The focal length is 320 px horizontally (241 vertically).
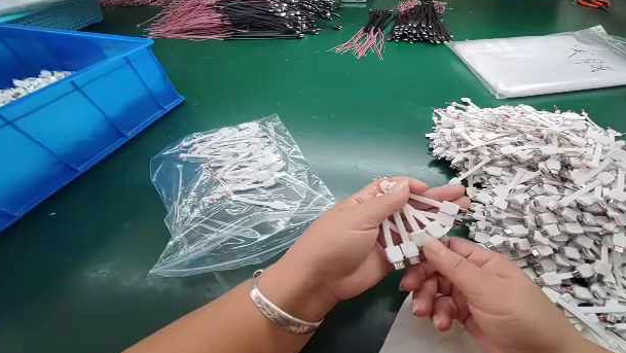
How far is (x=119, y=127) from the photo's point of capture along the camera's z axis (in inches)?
18.47

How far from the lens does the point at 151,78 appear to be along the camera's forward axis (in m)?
0.467

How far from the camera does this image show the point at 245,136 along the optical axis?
458mm

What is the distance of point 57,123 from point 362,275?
0.399 meters

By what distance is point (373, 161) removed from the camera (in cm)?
41.3

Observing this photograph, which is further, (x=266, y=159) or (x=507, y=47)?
(x=507, y=47)

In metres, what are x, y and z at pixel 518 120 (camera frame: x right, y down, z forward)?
(0.231, -0.081, 0.318)

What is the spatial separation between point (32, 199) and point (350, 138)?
0.372 m

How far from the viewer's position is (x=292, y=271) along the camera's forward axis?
0.229m

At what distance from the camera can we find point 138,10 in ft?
3.033

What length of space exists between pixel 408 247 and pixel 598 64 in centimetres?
62.6

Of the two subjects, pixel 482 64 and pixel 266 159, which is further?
pixel 482 64

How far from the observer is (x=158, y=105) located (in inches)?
19.83

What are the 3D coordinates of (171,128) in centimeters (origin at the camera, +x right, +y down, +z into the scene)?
(-20.6, -10.0, 50.9)

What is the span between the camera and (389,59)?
58.0cm

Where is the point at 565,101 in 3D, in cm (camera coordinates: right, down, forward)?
(42.0, -16.1, 45.1)

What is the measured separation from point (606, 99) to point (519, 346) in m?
0.524

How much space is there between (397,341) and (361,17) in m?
0.872

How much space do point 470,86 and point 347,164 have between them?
31.5cm

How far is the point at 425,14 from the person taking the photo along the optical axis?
634 mm

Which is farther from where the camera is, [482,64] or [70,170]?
[482,64]
